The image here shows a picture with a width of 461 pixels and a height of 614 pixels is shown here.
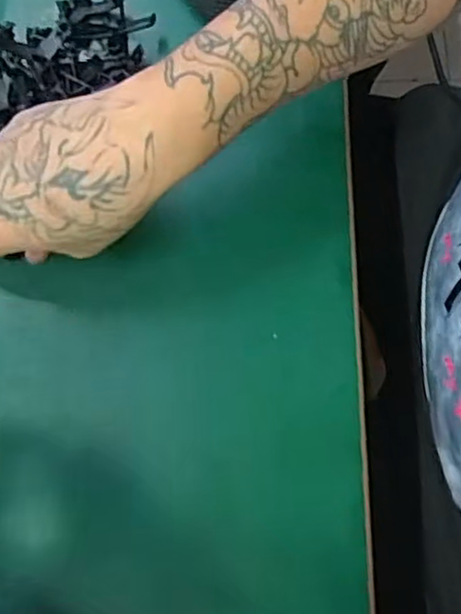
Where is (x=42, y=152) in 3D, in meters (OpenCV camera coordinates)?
(-0.095, -0.081, 0.350)

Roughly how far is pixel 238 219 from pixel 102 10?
0.185m

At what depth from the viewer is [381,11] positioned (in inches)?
13.12

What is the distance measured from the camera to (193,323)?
1.429 ft

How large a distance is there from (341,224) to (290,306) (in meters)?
0.066

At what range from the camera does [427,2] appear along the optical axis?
13.28 inches

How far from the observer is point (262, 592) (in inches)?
16.41

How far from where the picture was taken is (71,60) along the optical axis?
44.5cm

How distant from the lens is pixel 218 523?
0.428 meters

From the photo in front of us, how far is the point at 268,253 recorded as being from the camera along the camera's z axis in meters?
0.450

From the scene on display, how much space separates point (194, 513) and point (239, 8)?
292mm

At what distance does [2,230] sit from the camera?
1.188 feet

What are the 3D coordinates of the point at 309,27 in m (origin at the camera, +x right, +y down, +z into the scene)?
(0.041, -0.149, 0.334)

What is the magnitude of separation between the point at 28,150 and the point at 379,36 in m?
0.197

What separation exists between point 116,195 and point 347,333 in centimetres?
17.2

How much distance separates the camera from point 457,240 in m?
0.418

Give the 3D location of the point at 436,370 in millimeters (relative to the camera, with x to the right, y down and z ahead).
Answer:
(140, 41, 455)
